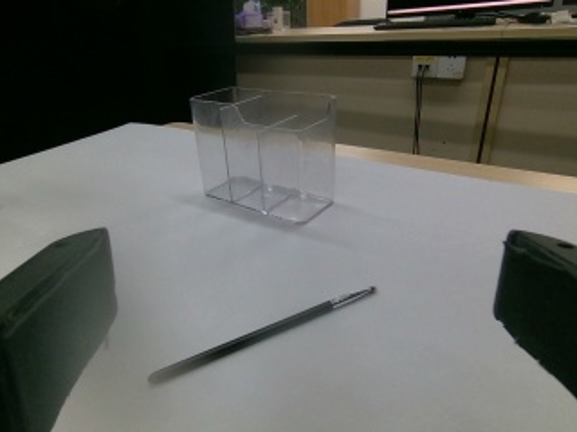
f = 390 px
- camera-to-spot at x=419, y=224 distance: 0.34 m
- distant one of the spot at x=422, y=78, the spot at x=556, y=297: the spot at x=422, y=78
- measured depth of the spot at x=60, y=380: 0.06 m
